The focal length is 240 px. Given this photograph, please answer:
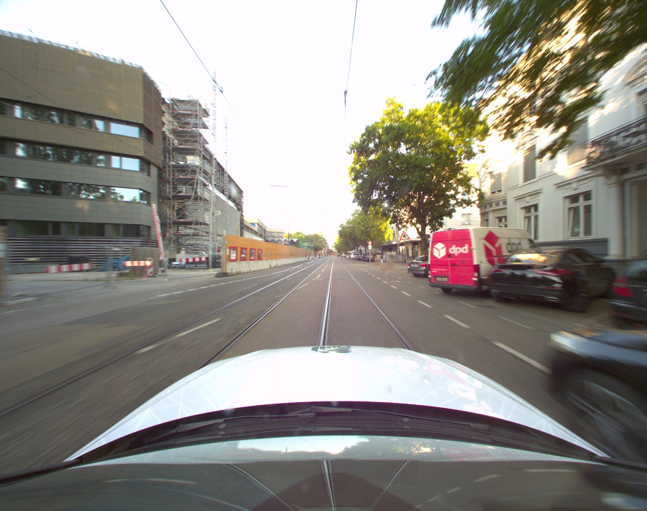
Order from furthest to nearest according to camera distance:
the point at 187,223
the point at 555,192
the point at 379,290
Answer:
the point at 187,223
the point at 555,192
the point at 379,290

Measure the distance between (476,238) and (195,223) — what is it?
3107 centimetres

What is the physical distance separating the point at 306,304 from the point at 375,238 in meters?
33.0

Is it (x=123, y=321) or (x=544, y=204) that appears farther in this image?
(x=544, y=204)

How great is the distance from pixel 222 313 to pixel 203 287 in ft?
20.3

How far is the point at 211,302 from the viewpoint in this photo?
24.9 feet

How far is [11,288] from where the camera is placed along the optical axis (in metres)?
8.04

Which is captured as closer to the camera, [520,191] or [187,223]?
[520,191]

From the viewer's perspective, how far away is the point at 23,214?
20.2 m

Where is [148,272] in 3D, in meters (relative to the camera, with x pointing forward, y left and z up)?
(16.12, 11.95, -1.23)

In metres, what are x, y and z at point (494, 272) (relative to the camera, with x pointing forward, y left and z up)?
(7.19, -4.95, -0.55)

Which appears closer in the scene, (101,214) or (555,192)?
(555,192)

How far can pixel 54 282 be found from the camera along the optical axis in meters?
14.1

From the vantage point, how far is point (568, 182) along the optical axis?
39.7 ft

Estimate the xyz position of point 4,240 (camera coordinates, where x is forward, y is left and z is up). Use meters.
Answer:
(7.97, 10.65, 0.42)

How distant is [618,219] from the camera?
32.1 ft

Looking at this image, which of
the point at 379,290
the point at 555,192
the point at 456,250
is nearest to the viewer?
the point at 456,250

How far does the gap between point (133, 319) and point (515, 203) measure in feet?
66.0

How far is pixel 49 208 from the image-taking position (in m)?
20.8

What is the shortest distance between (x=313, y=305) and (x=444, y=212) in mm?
14526

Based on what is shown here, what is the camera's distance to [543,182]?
13611 millimetres

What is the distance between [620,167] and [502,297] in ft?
26.8

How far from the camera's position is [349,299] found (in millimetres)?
7957
